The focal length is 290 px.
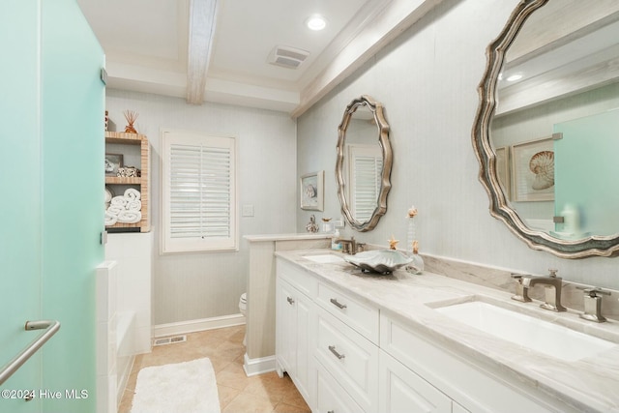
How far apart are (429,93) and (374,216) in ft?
2.87

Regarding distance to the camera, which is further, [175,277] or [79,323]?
[175,277]

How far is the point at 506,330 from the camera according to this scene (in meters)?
1.09

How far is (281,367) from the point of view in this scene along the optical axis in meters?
2.24

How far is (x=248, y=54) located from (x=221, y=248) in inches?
81.2

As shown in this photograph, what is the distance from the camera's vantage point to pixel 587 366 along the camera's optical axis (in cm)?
66

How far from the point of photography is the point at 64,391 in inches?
40.4

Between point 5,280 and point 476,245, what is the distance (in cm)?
174

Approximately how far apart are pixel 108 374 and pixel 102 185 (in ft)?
3.04

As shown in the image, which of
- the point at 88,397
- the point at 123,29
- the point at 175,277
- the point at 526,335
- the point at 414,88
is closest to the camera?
the point at 526,335

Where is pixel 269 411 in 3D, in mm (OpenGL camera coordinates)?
(-264, -1347, -1898)

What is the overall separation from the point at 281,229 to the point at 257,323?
147cm

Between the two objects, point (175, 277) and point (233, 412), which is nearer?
point (233, 412)

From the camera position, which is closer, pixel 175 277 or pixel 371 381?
pixel 371 381

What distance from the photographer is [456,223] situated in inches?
60.7

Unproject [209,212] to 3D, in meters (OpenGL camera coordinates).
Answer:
(-1.16, -0.07, -3.35)

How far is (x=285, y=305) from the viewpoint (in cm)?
213

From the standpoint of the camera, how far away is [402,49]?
6.27ft

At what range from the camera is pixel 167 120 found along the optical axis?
10.4 feet

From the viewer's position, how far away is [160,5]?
2.06 metres

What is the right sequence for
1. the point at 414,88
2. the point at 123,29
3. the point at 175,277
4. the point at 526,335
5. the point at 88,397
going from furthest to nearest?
the point at 175,277
the point at 123,29
the point at 414,88
the point at 88,397
the point at 526,335

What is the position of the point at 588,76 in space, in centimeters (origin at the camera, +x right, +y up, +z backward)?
(100, 47, -104)

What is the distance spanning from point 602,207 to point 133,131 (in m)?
3.38
